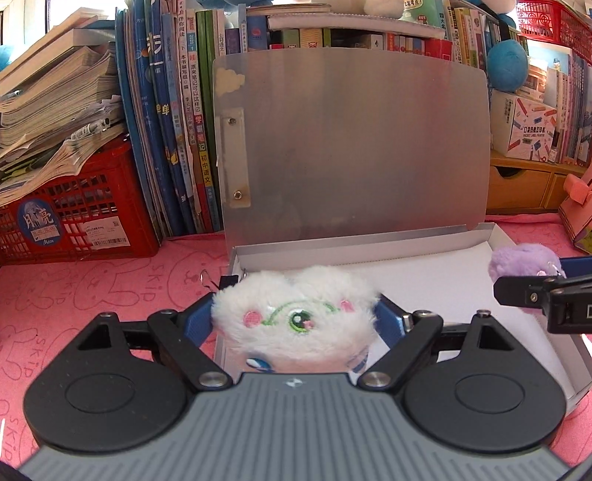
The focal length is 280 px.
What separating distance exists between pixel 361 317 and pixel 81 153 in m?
0.228

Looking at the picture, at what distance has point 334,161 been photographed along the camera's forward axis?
0.908 ft

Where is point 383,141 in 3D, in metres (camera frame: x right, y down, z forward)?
(0.093, -0.097, 0.273)

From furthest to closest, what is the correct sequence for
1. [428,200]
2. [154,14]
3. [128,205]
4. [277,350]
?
[428,200] → [128,205] → [154,14] → [277,350]

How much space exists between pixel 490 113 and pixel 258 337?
1.482ft

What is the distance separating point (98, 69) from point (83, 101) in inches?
1.41

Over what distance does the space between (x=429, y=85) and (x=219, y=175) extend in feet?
0.809

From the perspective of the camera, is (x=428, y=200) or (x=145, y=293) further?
(x=428, y=200)

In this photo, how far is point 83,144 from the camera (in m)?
0.167

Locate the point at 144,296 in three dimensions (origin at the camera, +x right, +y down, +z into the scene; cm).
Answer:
(-15.5, 6.5, 24.9)

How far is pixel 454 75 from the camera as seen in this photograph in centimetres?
23.8

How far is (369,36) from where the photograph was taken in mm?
249

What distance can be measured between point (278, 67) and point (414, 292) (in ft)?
0.838

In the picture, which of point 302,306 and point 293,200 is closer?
point 302,306

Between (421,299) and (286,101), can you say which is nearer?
(421,299)

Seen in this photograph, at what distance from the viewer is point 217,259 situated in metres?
0.291

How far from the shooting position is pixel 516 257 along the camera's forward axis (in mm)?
147

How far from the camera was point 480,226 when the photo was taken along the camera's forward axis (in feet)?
0.890

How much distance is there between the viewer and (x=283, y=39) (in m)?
0.243

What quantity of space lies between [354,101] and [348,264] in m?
0.168

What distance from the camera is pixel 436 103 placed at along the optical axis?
25.7cm

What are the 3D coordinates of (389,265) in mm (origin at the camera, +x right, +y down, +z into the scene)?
(96, 34, 271)

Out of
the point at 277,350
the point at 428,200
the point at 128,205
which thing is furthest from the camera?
the point at 428,200
